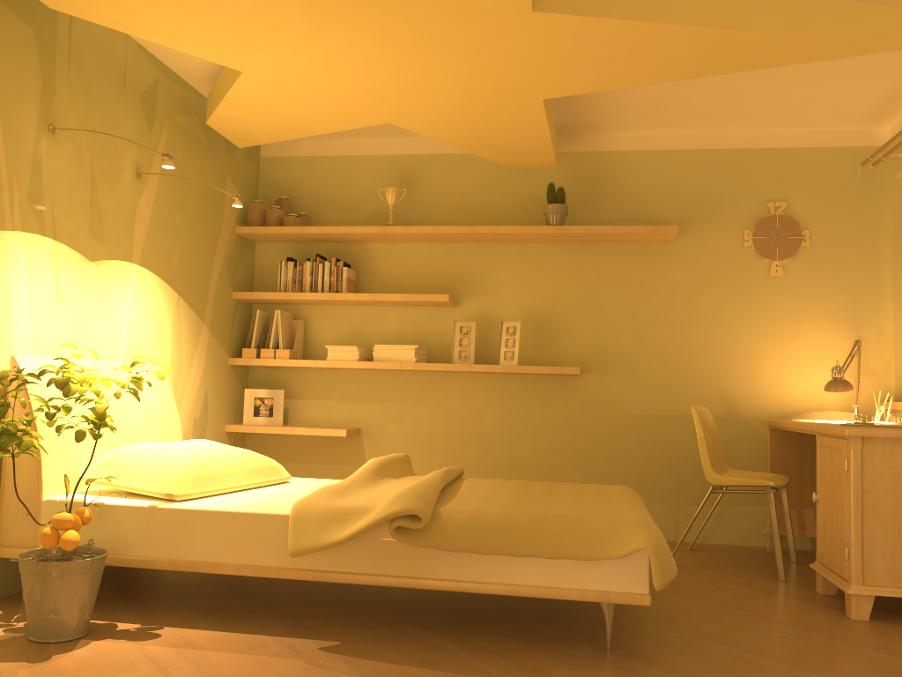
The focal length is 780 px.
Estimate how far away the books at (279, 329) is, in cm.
479.8
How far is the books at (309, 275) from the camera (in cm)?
479.9
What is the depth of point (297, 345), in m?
4.753
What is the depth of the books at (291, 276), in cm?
482.1
